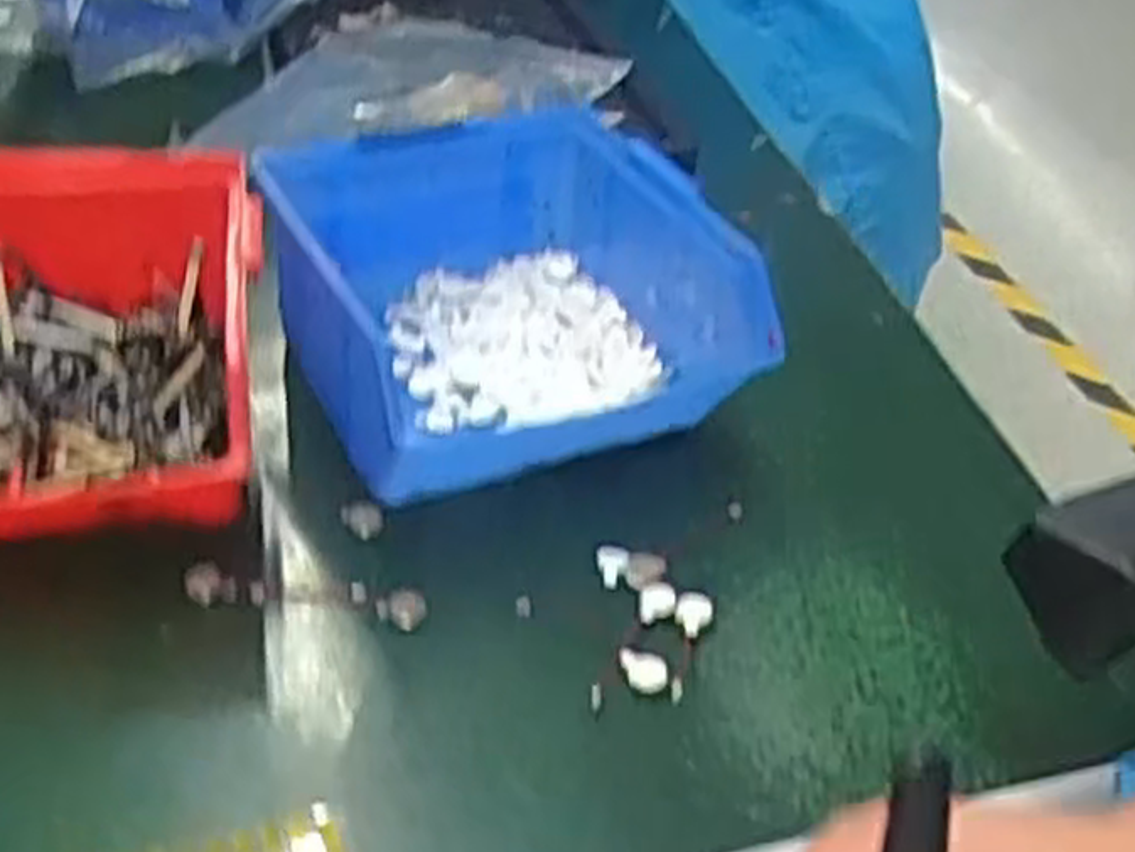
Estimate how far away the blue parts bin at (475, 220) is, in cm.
41.9
